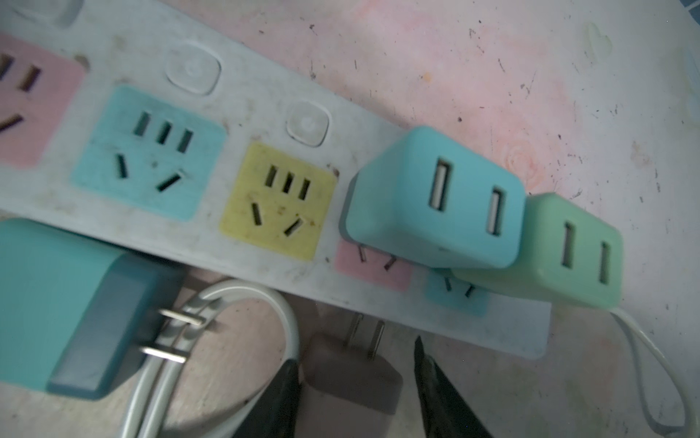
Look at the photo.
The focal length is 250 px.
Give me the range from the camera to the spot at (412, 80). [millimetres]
About 154 mm from the camera.

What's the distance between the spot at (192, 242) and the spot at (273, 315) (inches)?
The distance is about 2.0 in.

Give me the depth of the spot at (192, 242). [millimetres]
Somewhere near 82 mm.

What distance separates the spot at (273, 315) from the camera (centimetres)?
Maybe 11.5 cm.

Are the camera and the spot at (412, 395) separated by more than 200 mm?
No

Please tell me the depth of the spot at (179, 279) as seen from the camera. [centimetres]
Around 9.8 cm.

